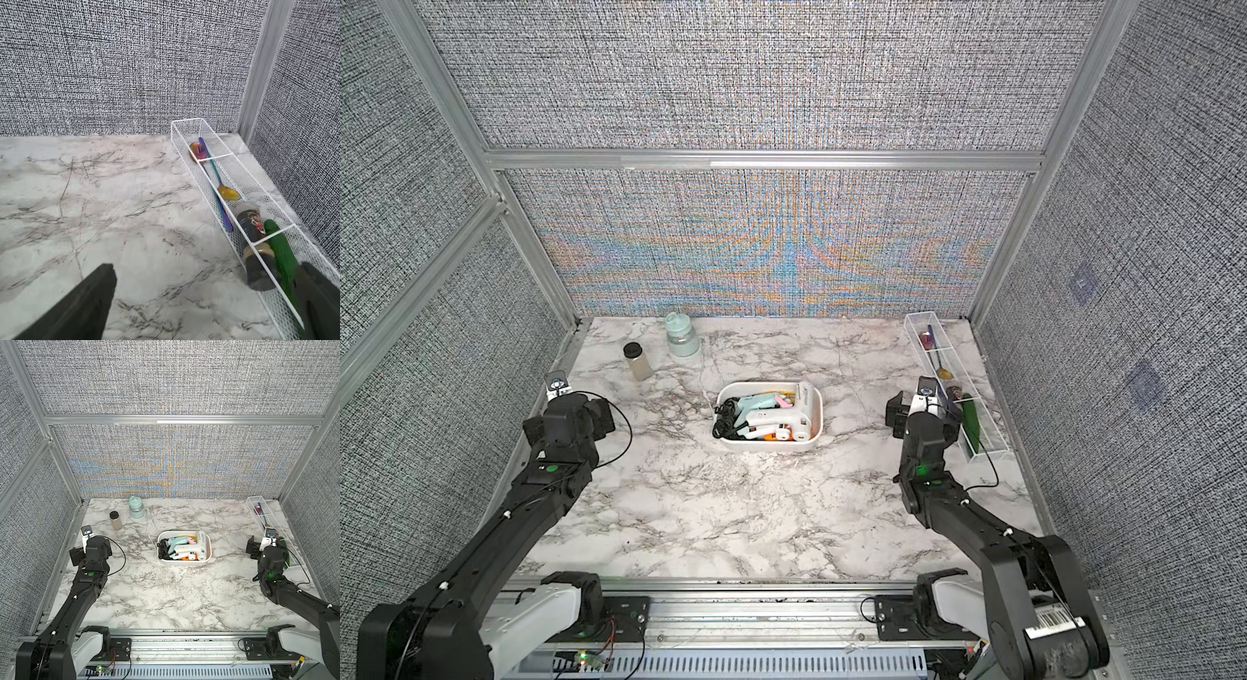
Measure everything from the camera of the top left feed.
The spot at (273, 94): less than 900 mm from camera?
yes
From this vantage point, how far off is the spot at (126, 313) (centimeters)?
roughly 22.6 cm
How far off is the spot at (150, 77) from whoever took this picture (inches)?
roughly 17.4 in
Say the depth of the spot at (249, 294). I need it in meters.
roughly 0.232 m
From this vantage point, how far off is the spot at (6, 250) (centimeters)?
roughly 28.4 cm
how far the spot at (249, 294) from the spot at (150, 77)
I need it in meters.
roughly 0.420 m
